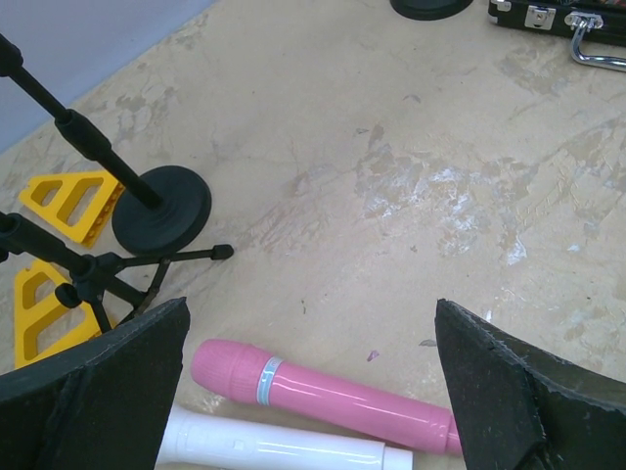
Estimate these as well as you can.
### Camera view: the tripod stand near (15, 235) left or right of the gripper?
left

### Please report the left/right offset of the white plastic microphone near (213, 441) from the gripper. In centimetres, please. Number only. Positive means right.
-8.0

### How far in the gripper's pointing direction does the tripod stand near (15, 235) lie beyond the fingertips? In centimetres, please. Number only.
9.7

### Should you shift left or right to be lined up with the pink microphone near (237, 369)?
left

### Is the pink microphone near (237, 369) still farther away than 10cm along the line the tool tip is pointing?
no

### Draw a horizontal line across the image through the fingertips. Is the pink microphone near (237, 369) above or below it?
below

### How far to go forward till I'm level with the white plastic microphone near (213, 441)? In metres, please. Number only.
0.013

